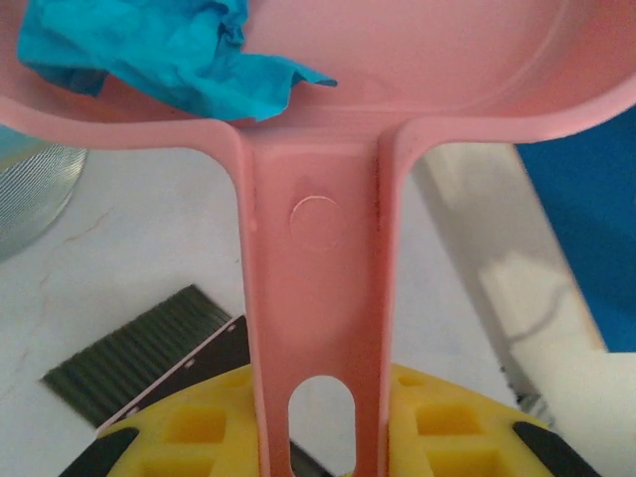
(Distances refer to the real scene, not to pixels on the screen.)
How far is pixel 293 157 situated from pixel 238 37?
4.0 centimetres

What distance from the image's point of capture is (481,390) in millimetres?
570

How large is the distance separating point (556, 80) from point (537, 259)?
56.8 cm

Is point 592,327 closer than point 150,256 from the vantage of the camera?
No

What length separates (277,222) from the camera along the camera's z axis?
0.07 meters

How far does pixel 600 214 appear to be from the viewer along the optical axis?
1.627 ft

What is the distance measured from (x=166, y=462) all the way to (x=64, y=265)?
32.8 centimetres

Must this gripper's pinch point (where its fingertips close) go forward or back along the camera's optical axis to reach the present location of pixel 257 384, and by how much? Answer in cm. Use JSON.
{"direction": "back", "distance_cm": 2.4}

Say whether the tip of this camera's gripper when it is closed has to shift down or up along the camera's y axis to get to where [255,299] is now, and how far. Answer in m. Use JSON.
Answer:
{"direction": "up", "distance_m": 0.024}

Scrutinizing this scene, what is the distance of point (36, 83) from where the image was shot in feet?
0.25

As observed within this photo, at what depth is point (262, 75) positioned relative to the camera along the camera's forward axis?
80 millimetres

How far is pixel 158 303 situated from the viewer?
1.179 ft

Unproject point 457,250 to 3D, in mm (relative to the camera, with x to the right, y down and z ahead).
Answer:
(227, 21, 638)

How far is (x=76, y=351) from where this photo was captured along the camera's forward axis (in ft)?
1.04

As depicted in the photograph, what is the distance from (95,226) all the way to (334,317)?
342 mm

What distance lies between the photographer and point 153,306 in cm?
35.7

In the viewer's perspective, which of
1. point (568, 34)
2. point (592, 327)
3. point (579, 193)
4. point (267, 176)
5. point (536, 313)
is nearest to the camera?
point (267, 176)

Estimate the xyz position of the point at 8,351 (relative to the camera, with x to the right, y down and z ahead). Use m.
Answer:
(-0.236, 0.086, 0.294)

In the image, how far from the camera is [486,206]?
606 mm

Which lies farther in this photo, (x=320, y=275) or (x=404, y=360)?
(x=404, y=360)

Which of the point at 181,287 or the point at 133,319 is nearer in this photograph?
the point at 133,319

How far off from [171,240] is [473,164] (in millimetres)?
453

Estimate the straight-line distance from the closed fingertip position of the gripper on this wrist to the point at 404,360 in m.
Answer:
0.44

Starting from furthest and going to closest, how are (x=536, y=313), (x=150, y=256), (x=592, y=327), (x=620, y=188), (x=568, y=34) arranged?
(x=536, y=313) → (x=592, y=327) → (x=620, y=188) → (x=150, y=256) → (x=568, y=34)

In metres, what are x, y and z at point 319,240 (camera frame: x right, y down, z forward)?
(0.000, 0.001, 0.069)

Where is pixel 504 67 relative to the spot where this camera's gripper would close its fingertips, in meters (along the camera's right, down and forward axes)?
(0.043, -0.076, 0.000)

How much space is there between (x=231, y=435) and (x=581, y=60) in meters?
0.10
